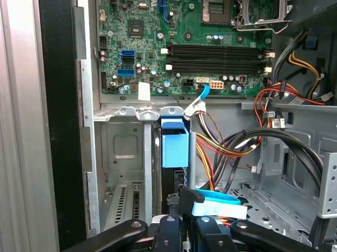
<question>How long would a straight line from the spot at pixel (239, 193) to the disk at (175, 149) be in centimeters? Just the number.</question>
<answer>21.0</answer>
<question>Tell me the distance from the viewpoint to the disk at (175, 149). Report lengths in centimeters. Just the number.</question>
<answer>16.4</answer>
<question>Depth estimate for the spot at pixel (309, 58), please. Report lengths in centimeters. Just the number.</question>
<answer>32.7</answer>
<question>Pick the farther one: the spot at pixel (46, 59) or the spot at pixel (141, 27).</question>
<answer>spot at pixel (141, 27)</answer>
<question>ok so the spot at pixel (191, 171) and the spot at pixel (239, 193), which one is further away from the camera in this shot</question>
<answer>spot at pixel (239, 193)</answer>
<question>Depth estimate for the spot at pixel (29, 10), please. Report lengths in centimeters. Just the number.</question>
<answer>27.5</answer>
